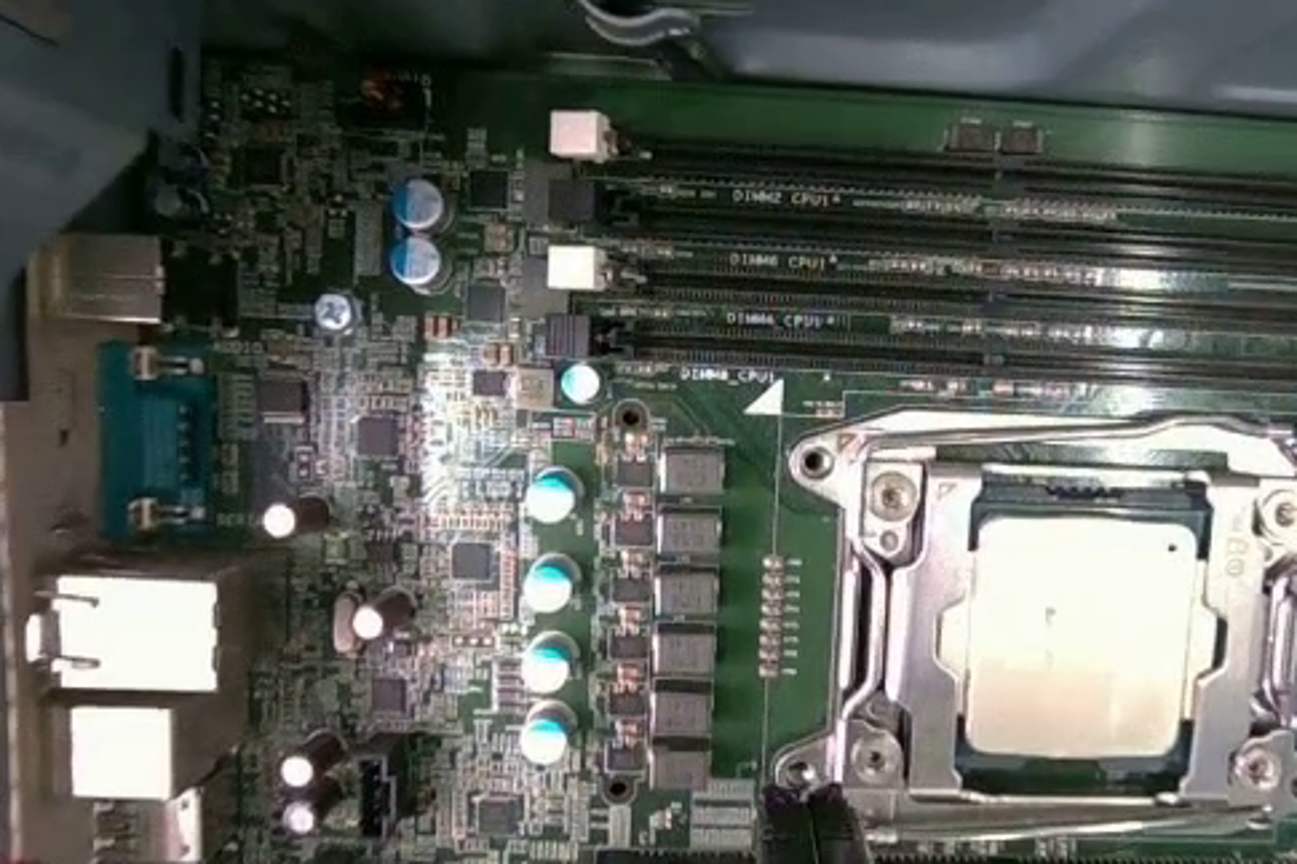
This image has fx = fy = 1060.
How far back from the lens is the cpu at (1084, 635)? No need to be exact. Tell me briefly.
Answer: From where the picture was taken, the cpu at (1084, 635) is about 18 cm away.
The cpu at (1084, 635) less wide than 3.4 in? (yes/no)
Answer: yes
